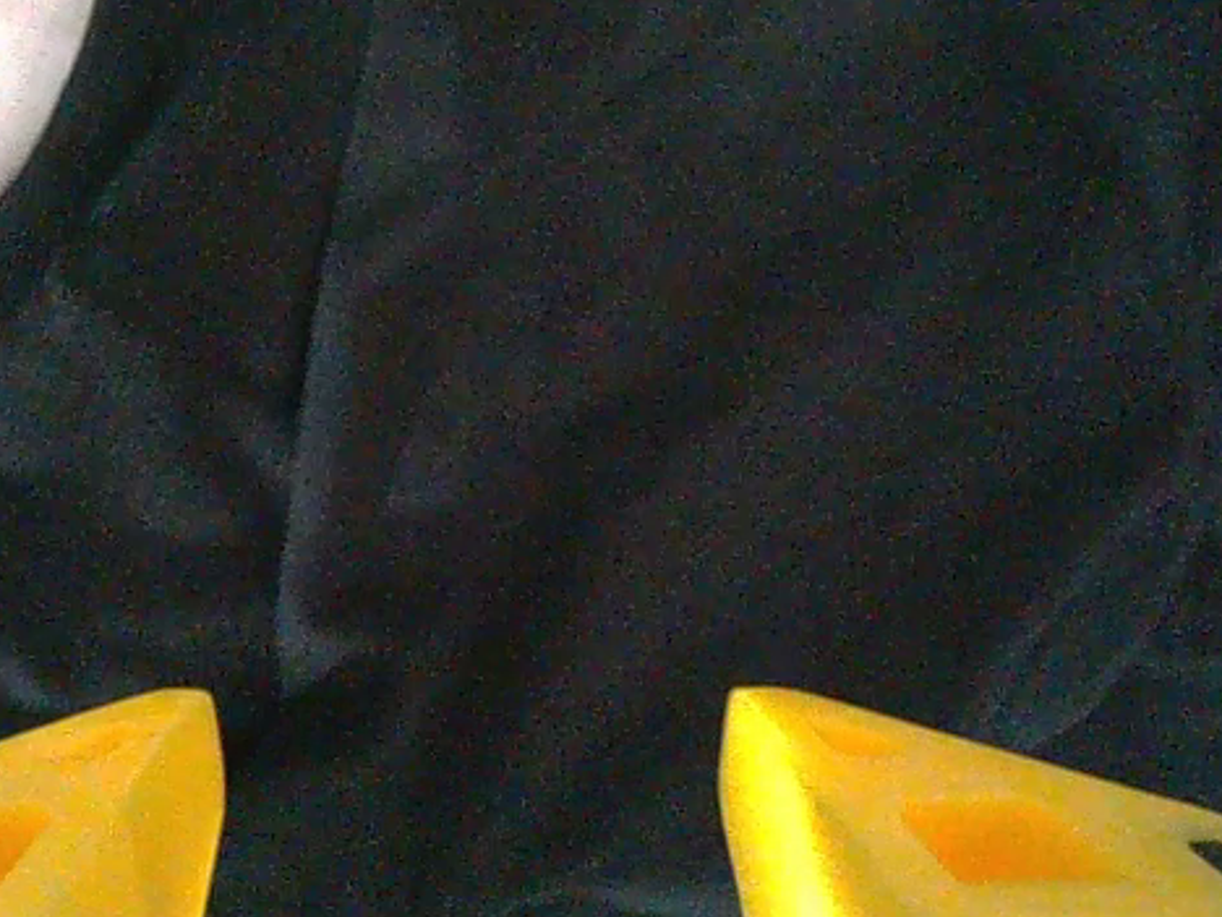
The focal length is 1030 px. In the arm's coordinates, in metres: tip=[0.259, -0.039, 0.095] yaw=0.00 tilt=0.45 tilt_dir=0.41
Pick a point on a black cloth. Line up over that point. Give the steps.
Black cloth: at (654, 220)
Going straight down, the gripper lands at: (278, 470)
Offset right in the image ≈ 0.067 m
Offset up in the image ≈ 0.033 m
Image right, in the arm's axes = (cos(yaw), sin(yaw)) = (cos(0.00), sin(0.00)) = (1.000, 0.000)
Image up, in the arm's axes = (-sin(yaw), cos(yaw)) = (0.000, 1.000)
Move = offset right × image right + offset up × image up = 0.067 × (1.000, 0.000) + 0.033 × (0.000, 1.000) = (0.067, 0.033) m
New position = tip + move = (0.259, -0.039) + (0.067, 0.033) = (0.326, -0.006) m
Distance to move = √(0.067² + 0.033²) = 0.075 m
Lined up before the move (within 0.02 m)? 0.075 ≥ 0.02, so no
